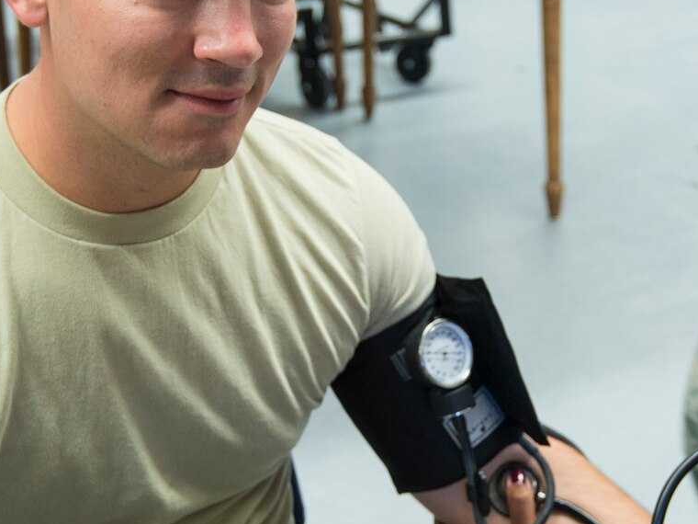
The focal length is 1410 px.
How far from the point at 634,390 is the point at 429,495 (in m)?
1.25

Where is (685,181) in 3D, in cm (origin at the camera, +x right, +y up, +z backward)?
(81, 20, -334)

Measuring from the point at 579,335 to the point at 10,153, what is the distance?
1698 millimetres

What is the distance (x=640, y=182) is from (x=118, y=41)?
2489 millimetres

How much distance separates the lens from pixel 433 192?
3.28m

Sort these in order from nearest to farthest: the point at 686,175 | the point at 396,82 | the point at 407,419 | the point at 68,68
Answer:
the point at 68,68 < the point at 407,419 < the point at 686,175 < the point at 396,82

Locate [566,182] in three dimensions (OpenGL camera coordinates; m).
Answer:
(0.52, 0.19, -3.35)

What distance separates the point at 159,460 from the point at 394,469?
22 cm

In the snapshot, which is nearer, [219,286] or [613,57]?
[219,286]

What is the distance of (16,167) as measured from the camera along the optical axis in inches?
43.3

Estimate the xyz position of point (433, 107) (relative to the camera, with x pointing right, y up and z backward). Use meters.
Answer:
(0.23, 0.42, -3.86)

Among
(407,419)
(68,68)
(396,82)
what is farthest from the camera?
(396,82)

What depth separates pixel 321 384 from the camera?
124 cm

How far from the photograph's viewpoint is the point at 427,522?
2.12 meters

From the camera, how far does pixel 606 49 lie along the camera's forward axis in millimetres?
4319

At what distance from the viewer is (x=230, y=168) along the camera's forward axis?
1.19 meters

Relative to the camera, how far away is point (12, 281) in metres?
1.08

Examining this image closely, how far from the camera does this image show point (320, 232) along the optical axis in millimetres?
1198

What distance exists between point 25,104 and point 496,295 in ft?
5.69

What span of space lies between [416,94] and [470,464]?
9.28ft

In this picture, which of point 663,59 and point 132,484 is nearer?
point 132,484

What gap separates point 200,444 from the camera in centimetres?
118

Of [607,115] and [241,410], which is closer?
[241,410]
